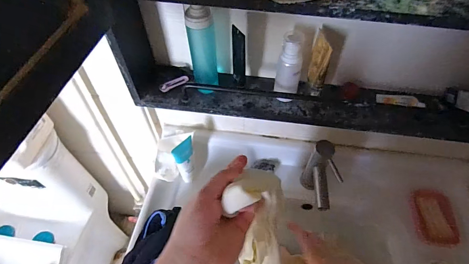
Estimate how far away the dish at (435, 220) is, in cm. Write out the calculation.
Opposite edges: (427, 189), (442, 245)
Actual span ≈ 14.4 cm
Apparent span = √((442 − 427)² + (245 − 189)²) = 58 px
Focal length ≈ 300 px
Distance = focal length × actual span ÷ apparent span = 300 × 14.4 ÷ 58 = 74.5 cm
